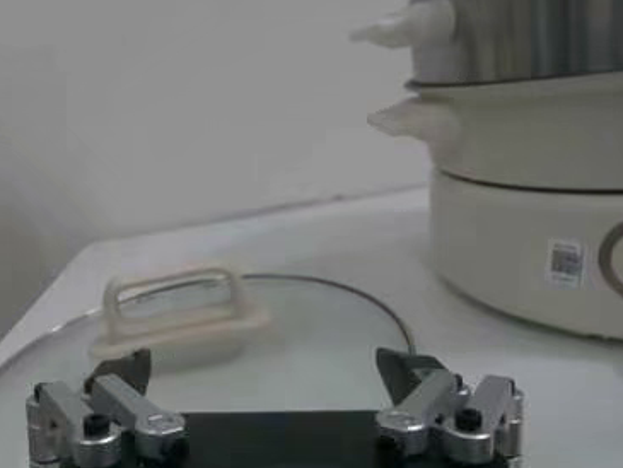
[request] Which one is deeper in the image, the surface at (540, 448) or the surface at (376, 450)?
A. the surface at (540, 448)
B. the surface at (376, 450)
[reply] A. the surface at (540, 448)
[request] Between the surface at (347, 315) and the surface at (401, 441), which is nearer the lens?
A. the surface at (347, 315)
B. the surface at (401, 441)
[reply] B. the surface at (401, 441)
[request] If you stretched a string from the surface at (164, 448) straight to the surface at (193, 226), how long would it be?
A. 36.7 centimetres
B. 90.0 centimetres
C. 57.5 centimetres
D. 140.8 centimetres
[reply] C. 57.5 centimetres
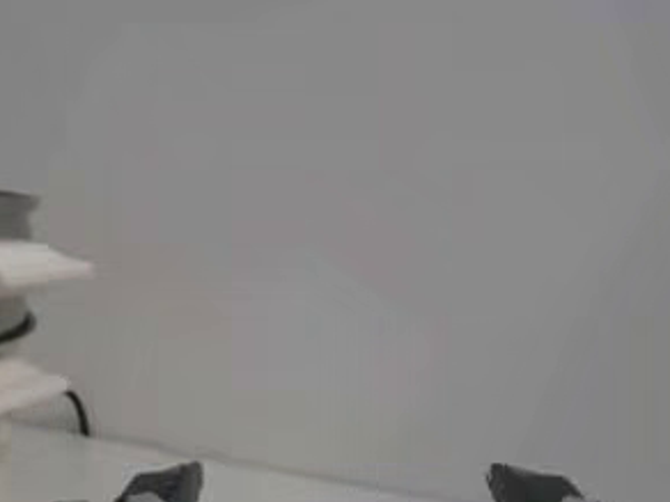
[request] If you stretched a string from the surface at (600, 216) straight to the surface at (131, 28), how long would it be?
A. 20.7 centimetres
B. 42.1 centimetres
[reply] B. 42.1 centimetres
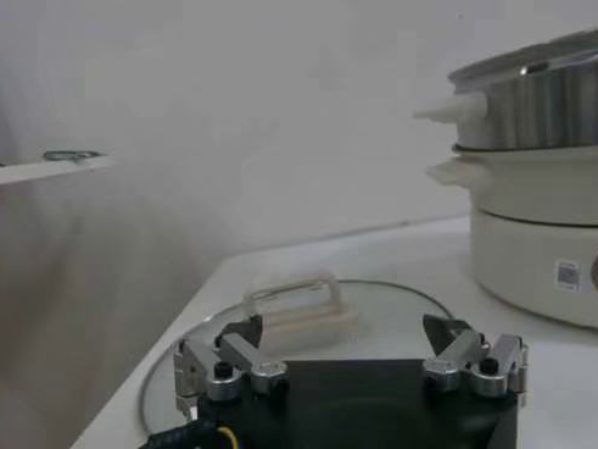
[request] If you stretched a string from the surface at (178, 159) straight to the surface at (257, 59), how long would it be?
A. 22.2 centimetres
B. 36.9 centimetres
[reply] A. 22.2 centimetres
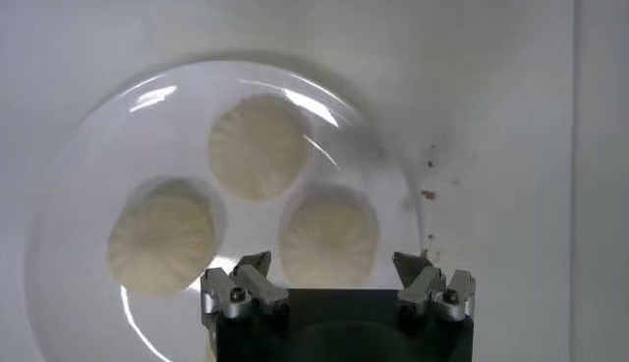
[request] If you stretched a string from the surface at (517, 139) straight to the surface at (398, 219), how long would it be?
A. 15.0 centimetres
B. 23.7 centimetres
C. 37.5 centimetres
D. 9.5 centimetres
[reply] A. 15.0 centimetres
